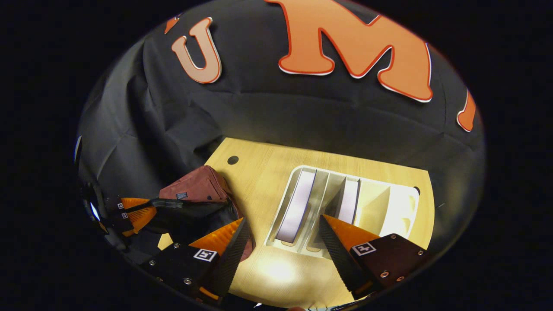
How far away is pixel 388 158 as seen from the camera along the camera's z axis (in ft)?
1.506

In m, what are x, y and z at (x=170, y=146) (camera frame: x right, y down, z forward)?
(-0.520, -0.068, 0.518)

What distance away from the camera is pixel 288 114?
43.4cm

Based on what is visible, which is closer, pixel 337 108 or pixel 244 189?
pixel 337 108

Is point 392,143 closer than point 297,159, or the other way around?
point 392,143

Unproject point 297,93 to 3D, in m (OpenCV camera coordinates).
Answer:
(0.057, -0.208, 0.341)

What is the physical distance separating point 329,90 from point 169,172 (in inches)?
35.51

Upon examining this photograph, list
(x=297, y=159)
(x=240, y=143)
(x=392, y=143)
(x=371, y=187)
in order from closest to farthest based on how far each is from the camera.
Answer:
1. (x=371, y=187)
2. (x=392, y=143)
3. (x=297, y=159)
4. (x=240, y=143)

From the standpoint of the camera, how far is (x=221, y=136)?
739 mm

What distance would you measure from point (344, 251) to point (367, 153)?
0.539 metres

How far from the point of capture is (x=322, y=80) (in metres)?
0.271

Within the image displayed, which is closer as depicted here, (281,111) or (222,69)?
(222,69)

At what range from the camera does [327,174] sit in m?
0.309

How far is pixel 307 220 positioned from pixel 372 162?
412 mm

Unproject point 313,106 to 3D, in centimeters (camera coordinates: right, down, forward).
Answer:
(10.4, -17.5, 36.7)

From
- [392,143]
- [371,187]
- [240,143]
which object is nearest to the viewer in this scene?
[371,187]

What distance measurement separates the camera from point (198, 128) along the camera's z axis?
2.025ft

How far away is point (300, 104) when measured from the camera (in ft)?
1.237

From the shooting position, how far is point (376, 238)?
0.072m

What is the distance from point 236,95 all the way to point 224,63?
0.138 m

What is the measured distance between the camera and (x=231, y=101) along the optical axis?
0.433 m

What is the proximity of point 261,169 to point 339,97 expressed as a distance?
0.423 m

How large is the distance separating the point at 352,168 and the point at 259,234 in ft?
1.505
